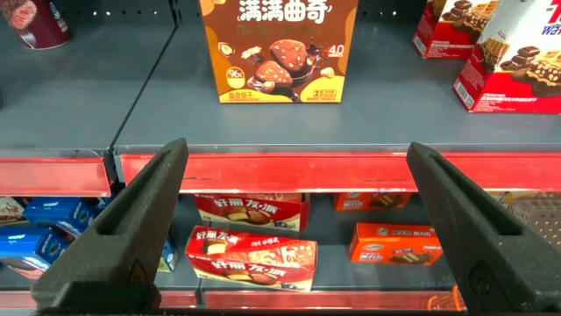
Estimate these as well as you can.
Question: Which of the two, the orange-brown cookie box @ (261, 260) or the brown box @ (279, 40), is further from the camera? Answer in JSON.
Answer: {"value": "orange-brown cookie box"}

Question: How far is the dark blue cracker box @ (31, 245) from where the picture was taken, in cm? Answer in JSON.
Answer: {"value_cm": 53}

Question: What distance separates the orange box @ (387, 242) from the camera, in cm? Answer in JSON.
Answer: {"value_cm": 57}

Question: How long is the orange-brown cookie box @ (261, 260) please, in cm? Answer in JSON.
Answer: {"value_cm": 24}

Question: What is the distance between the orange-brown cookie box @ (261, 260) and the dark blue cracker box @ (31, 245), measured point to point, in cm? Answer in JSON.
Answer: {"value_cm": 43}

